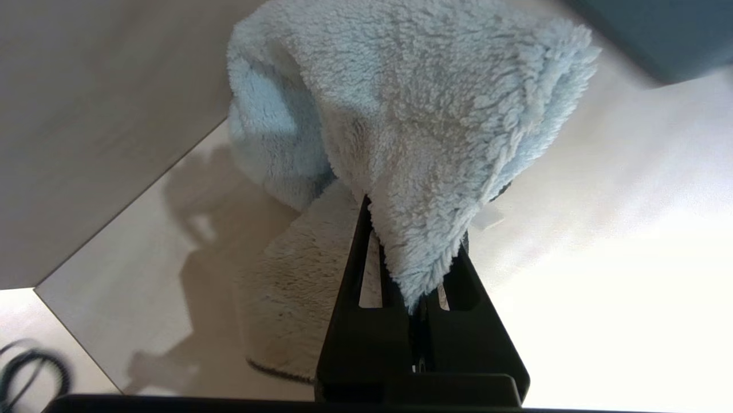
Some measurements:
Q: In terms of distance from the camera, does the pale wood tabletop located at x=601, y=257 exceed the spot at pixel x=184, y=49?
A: yes
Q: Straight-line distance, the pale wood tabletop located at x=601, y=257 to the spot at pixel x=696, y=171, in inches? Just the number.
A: 3.0
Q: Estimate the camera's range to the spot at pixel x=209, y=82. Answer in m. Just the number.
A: 0.178
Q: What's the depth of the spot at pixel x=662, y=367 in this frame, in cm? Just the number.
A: 18.9
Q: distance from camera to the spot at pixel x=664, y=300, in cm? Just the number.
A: 19.4
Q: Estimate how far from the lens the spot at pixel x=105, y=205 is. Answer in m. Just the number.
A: 0.184
